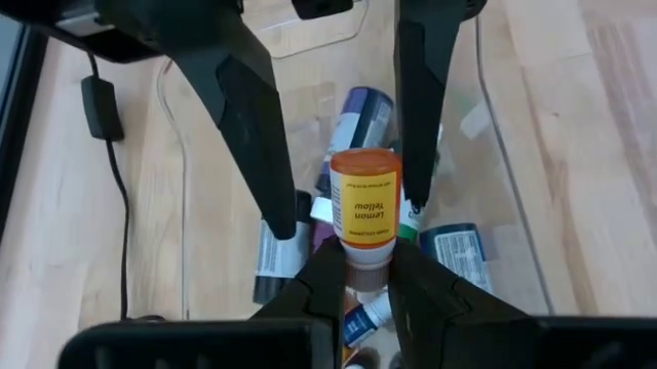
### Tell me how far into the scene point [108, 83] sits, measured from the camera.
31.5 centimetres.

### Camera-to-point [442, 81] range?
Depth: 8.6 centimetres.

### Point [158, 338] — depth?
About 3.5 centimetres.

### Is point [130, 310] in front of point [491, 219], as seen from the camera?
No

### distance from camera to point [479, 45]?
Looks like 24.9 centimetres.

